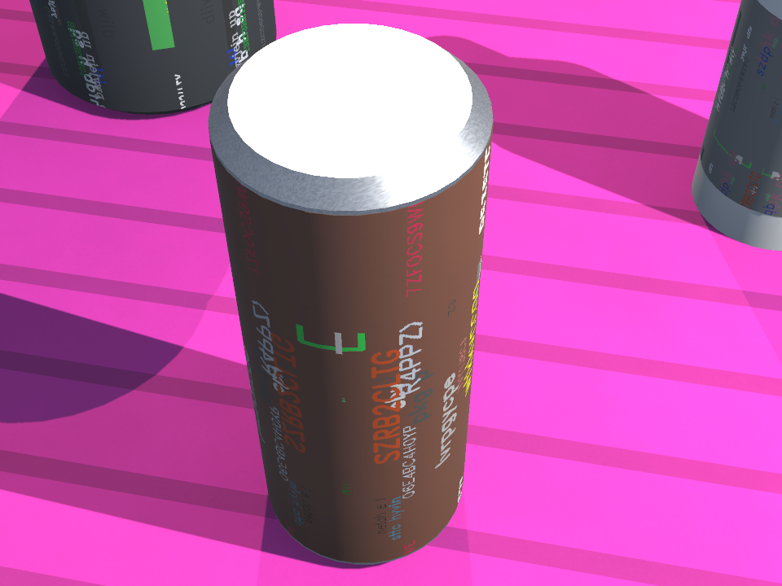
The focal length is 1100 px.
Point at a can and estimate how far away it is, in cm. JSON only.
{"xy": [357, 277], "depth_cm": 20.1}
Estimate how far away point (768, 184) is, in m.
0.343
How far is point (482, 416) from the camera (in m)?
0.318
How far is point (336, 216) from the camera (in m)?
0.190
